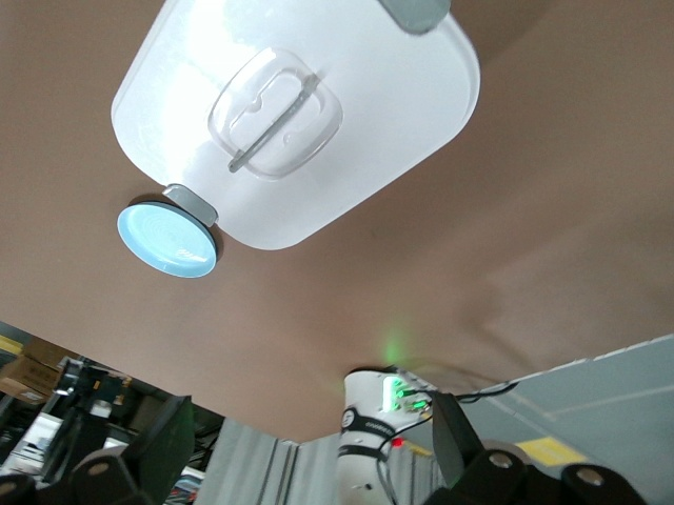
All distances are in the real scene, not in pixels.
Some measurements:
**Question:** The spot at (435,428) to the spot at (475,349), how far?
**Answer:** 30.2 in

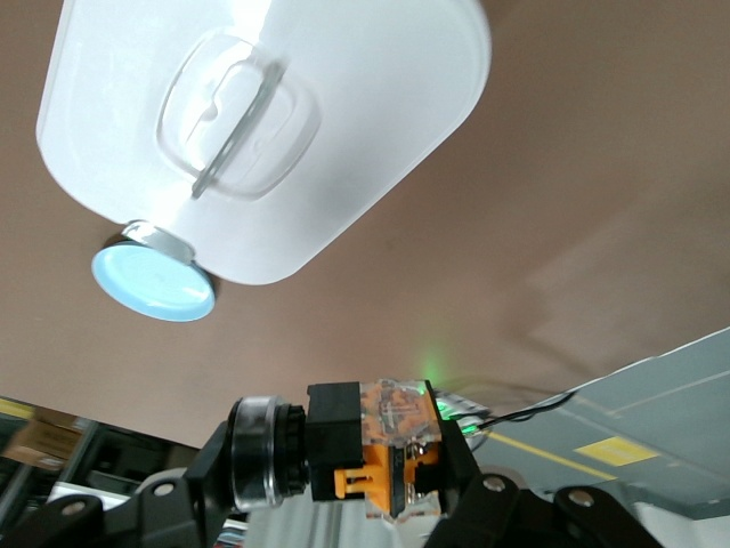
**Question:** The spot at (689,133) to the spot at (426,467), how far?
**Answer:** 19.6 in

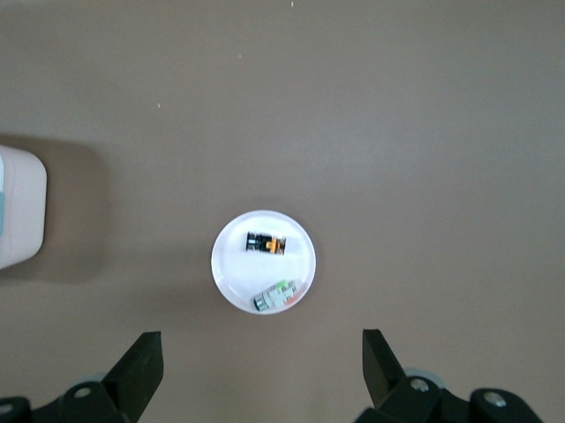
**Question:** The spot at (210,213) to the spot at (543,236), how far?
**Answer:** 23.9 in

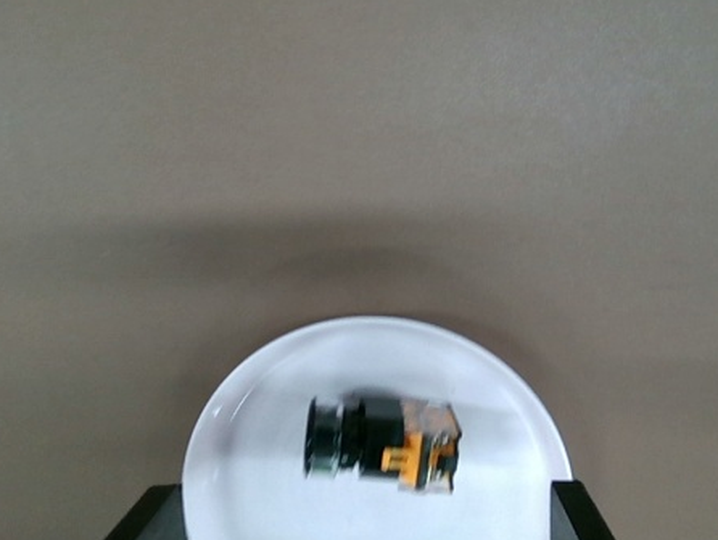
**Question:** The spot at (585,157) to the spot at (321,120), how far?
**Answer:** 4.7 in

